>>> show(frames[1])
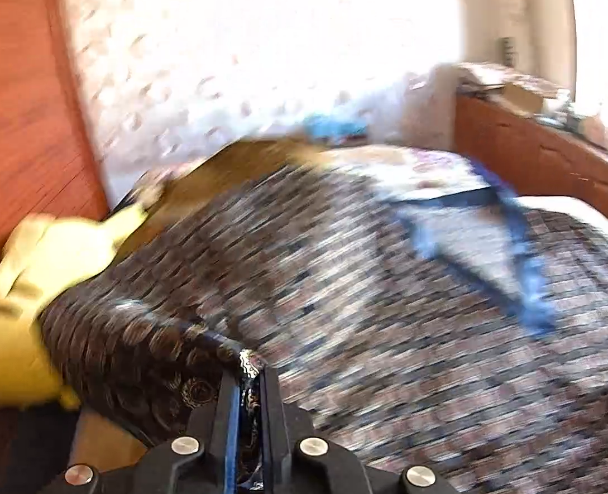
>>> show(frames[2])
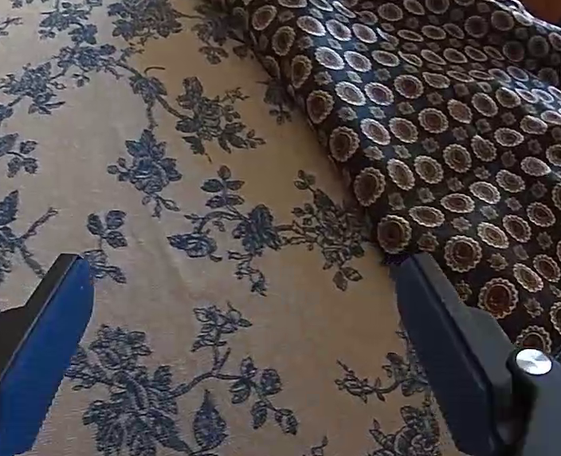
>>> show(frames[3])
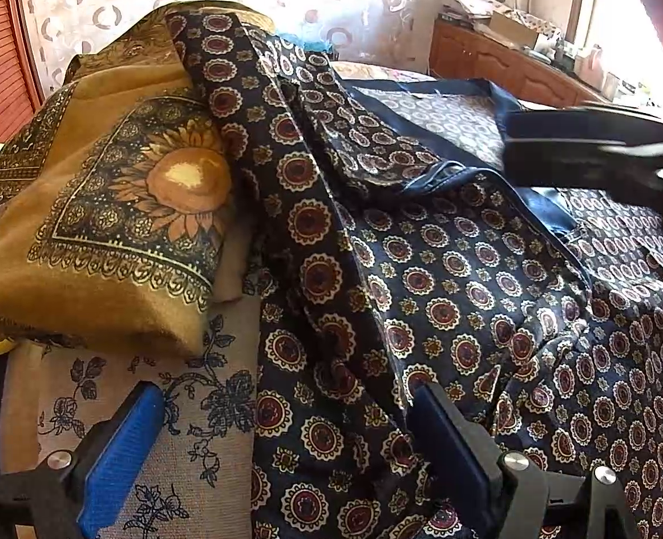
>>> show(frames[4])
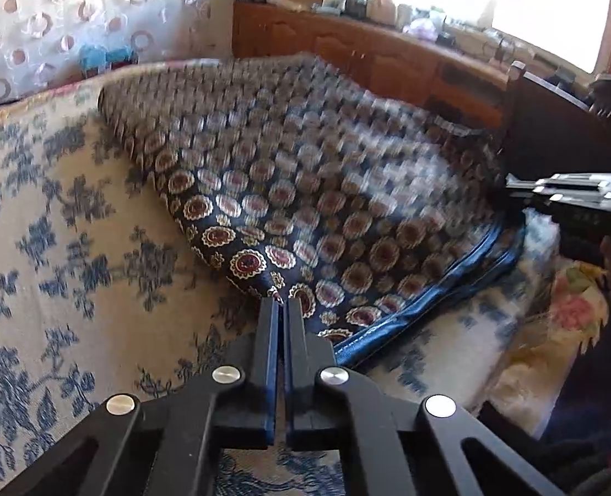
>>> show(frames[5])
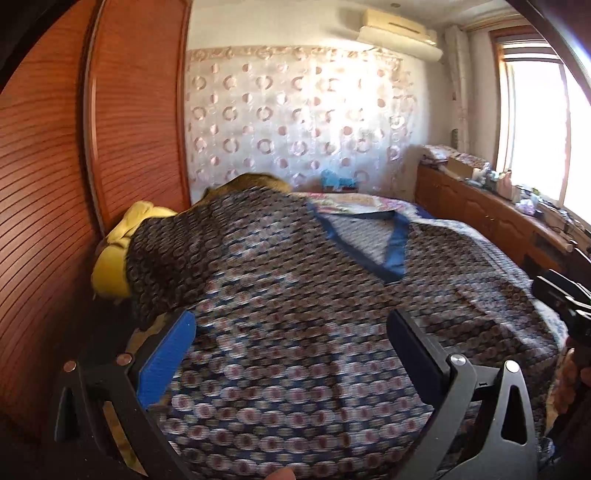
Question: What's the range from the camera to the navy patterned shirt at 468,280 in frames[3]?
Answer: 154 millimeters

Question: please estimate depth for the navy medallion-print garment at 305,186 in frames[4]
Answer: 216 millimeters

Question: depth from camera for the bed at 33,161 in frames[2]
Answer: 197 millimeters

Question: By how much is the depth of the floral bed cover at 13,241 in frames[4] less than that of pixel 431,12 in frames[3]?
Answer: 1575 millimeters

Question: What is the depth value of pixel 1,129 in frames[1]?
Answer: 508 millimeters

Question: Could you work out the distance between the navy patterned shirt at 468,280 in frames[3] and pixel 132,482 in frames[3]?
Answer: 151 millimeters

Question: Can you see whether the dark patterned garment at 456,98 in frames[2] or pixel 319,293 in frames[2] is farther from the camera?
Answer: The dark patterned garment at 456,98 in frames[2]

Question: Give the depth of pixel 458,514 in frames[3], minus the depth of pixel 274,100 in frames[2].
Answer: -185 millimeters

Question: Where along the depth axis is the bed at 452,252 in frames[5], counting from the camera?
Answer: 376 millimeters

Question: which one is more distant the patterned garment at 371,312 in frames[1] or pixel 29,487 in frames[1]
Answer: Pixel 29,487 in frames[1]

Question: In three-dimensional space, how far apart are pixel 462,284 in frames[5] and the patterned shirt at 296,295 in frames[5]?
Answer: 273 millimeters

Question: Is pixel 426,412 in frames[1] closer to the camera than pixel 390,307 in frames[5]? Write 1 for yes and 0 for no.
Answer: 1

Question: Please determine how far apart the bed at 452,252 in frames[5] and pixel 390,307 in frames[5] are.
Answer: 245 millimeters

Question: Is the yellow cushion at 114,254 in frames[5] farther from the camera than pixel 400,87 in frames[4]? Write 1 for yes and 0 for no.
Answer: 0

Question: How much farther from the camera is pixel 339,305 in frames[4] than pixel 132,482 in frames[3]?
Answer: 93 millimeters

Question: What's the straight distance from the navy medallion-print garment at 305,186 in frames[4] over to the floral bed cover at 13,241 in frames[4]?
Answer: 197 millimeters

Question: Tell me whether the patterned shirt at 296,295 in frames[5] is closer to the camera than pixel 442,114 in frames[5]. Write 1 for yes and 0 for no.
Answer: 1

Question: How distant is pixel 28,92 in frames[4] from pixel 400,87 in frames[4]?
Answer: 1976 millimeters

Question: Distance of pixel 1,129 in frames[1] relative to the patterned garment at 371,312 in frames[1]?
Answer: 809 millimeters

